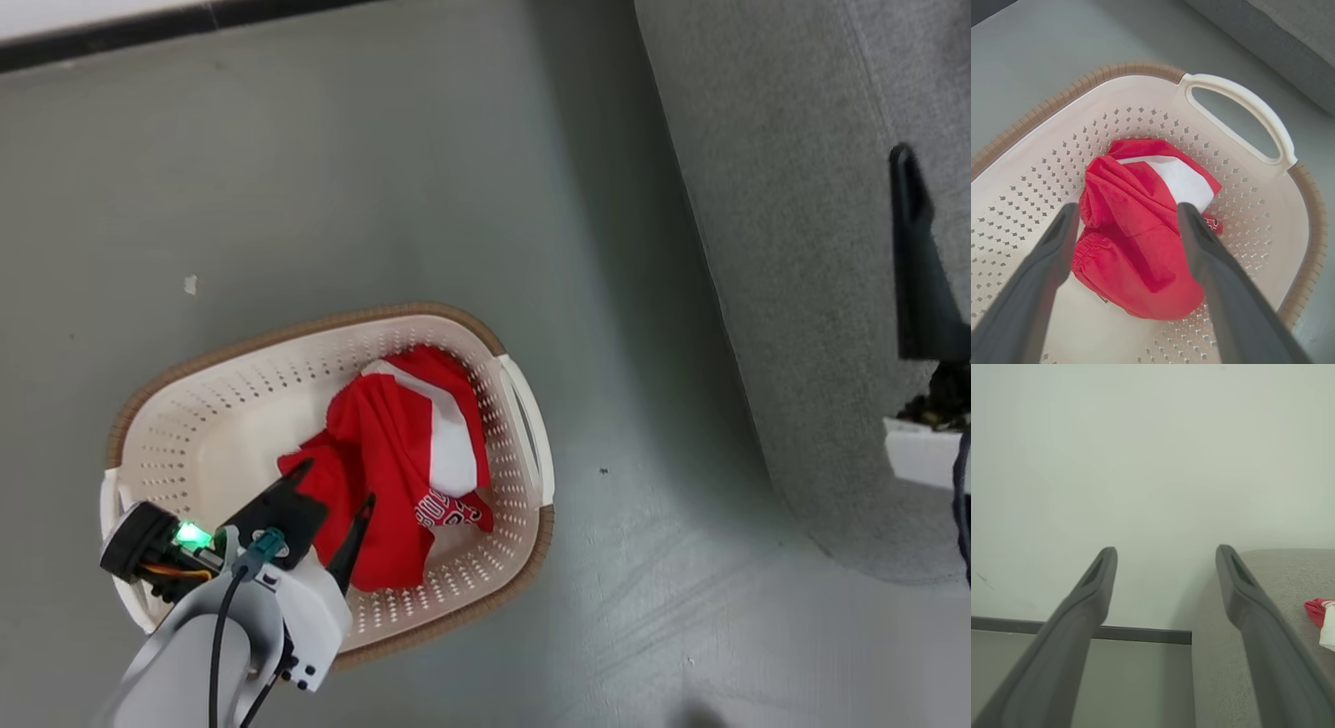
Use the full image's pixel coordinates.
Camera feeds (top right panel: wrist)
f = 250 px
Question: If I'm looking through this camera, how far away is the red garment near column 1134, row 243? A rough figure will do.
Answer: 230 millimeters.

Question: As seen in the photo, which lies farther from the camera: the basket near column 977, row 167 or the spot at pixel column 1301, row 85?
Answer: I'd go with the spot at pixel column 1301, row 85.

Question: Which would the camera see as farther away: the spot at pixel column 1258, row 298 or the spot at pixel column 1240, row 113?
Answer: The spot at pixel column 1240, row 113 is the more distant one.

